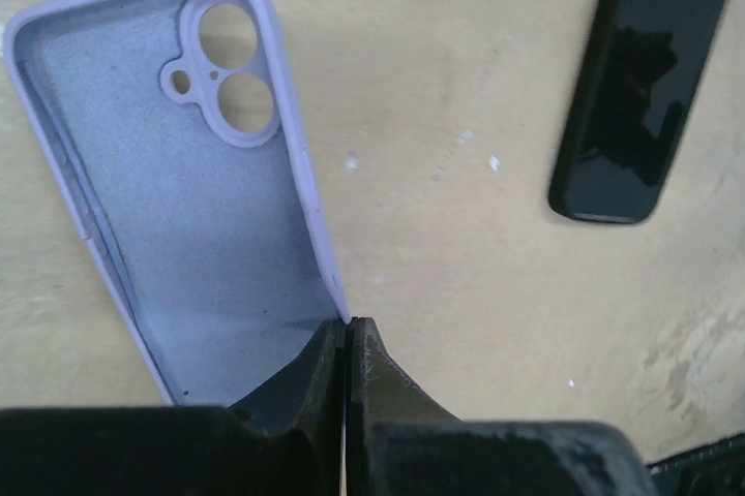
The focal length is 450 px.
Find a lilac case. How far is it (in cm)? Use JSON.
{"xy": [191, 195], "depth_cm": 14.3}
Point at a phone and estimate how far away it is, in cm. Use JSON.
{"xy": [652, 35], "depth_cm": 20.8}
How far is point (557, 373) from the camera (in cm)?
27.6
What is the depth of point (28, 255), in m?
0.141
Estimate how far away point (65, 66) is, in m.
0.127
